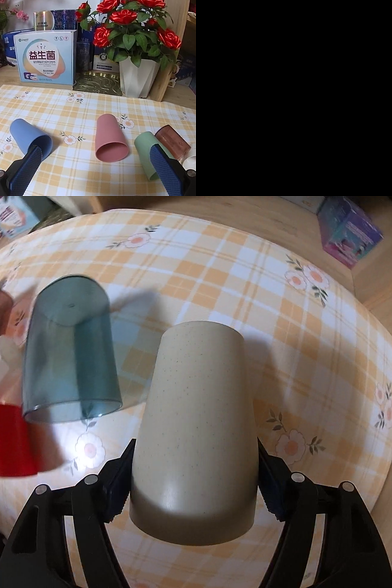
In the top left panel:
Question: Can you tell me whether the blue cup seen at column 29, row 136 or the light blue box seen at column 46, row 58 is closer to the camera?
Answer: blue cup

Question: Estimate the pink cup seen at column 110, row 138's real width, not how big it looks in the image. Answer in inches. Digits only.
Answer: 2.5

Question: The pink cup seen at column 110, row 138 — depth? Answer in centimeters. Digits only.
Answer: 25.6

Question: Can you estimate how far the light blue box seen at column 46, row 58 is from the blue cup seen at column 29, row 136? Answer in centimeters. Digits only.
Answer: 38.2

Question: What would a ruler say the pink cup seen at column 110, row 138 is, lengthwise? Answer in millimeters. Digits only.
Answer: 119

